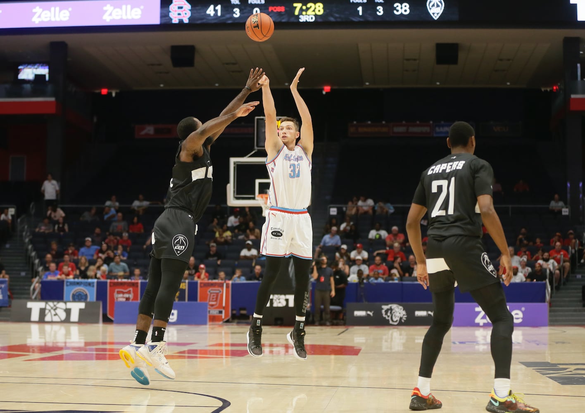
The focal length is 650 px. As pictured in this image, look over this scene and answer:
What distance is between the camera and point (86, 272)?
18.9 m

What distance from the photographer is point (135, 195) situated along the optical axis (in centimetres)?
2858

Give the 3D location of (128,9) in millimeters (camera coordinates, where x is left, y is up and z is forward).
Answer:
(5284, 6364, 21094)

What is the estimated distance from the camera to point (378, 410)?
14.2ft

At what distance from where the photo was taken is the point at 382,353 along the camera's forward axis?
8172mm

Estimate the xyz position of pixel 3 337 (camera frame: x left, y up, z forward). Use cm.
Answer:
(469, -213, 1062)

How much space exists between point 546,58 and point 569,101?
3.63 meters

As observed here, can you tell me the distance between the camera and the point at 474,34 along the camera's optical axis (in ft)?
70.6

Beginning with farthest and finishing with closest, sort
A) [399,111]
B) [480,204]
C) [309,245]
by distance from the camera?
1. [399,111]
2. [309,245]
3. [480,204]

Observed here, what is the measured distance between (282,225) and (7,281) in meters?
14.7

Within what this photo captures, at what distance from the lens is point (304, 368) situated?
21.1 ft

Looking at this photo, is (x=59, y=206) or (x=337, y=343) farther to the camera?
(x=59, y=206)

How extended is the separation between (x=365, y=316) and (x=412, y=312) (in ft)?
3.74

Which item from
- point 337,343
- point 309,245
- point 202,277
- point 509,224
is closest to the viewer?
point 309,245

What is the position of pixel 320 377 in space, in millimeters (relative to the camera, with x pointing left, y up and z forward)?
(-246, -1513, 5777)

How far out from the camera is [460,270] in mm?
4473

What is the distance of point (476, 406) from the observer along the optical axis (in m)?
4.44

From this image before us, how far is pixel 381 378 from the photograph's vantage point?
5.75 m

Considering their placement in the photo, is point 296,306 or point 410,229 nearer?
point 410,229

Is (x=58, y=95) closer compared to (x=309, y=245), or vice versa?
(x=309, y=245)

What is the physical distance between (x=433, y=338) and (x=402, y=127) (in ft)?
93.8

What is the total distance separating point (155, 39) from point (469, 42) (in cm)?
1085

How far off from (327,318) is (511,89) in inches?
837
